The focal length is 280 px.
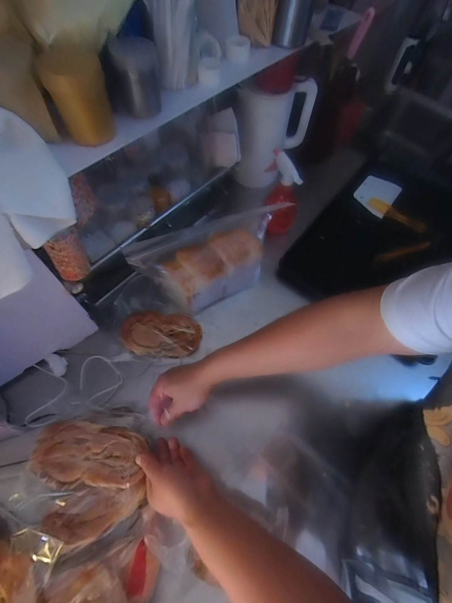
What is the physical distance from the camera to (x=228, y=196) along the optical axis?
0.794m

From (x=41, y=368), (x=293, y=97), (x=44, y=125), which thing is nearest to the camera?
(x=44, y=125)

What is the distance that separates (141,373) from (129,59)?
1.654 ft

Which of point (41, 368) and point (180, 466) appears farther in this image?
point (41, 368)

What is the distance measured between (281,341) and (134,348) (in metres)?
0.324

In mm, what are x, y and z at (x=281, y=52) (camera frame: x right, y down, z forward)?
(100, -448, 512)

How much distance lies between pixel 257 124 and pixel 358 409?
0.741 metres

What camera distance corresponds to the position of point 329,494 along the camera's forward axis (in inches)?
20.21

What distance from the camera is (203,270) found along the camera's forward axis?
0.568 m

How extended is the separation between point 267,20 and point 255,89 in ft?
0.503

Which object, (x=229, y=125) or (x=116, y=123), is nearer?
(x=116, y=123)

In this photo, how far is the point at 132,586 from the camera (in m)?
0.393

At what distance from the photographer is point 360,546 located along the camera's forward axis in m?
0.394

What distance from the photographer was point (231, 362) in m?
0.432

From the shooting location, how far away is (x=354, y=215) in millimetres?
804

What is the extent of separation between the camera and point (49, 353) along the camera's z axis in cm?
57.9

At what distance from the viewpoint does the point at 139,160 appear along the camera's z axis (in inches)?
22.12

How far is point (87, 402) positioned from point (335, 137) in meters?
1.239

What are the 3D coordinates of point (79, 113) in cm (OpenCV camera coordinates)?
(-16.4, -21.1, 31.9)

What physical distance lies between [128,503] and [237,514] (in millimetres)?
181

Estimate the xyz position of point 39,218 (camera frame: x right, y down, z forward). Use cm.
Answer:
(-20.1, -9.0, 30.7)

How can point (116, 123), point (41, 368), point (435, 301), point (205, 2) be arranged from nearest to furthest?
point (435, 301) < point (116, 123) < point (205, 2) < point (41, 368)
